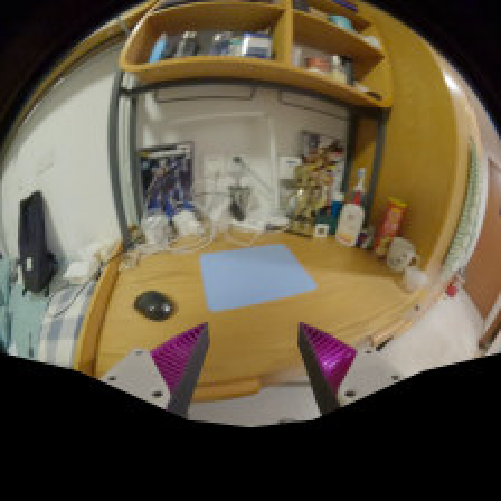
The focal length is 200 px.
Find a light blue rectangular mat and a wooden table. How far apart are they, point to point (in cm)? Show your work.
Light blue rectangular mat: at (253, 273), depth: about 50.1 cm
Wooden table: at (336, 280), depth: about 49.1 cm
Offset in the image plane: about 22.5 cm
Depth offset = 50.1 - 49.1 = 1.0 cm
Distance = sqrt(offset in the image plane^2 + depth offset^2) = sqrt(22.5^2 + 1.0^2) = 22.5 cm
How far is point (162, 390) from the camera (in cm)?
6.4
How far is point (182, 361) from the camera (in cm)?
9.6
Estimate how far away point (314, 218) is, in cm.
74.6
